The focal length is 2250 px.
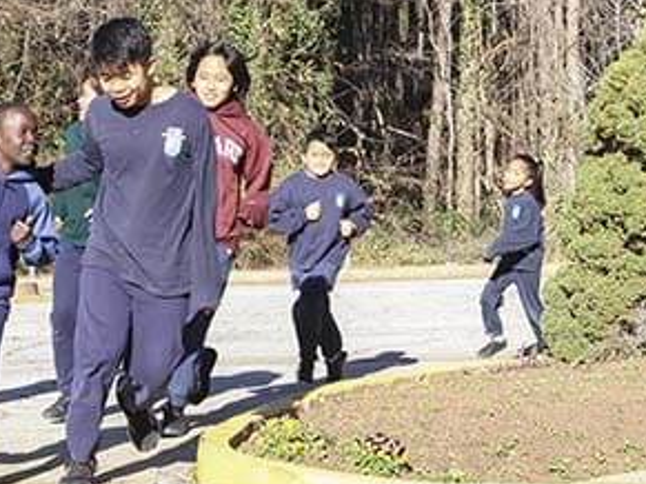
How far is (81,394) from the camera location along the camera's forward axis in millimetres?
9577

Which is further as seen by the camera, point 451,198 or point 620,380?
point 451,198

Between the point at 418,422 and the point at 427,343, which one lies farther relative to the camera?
the point at 427,343

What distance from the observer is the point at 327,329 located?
44.8 feet

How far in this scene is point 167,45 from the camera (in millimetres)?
30064

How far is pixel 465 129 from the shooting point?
117 feet

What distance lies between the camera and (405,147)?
3855 cm

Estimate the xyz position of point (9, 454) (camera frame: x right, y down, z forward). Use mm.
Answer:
(-1554, 1053, 11244)

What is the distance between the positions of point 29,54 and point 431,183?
7.64m

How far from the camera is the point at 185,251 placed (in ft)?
31.3

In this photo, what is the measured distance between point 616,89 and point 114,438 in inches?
131

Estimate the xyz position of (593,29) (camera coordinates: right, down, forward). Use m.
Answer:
(4.11, -3.22, 33.92)

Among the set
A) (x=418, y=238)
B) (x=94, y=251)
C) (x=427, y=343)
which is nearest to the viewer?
(x=94, y=251)

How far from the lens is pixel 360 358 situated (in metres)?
15.9

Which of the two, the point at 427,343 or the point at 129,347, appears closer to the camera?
the point at 129,347

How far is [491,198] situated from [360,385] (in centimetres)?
2305

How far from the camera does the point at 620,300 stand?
12100 millimetres

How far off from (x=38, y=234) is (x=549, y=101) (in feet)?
77.1

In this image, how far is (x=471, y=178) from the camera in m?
35.7

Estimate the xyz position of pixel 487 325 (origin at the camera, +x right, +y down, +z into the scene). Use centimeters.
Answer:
(117, 60, 1604)

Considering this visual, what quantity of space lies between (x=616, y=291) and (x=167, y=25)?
1865 centimetres

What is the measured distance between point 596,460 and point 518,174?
6.19 metres

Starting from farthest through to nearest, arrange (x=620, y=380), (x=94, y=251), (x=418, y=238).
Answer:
(x=418, y=238) > (x=620, y=380) > (x=94, y=251)
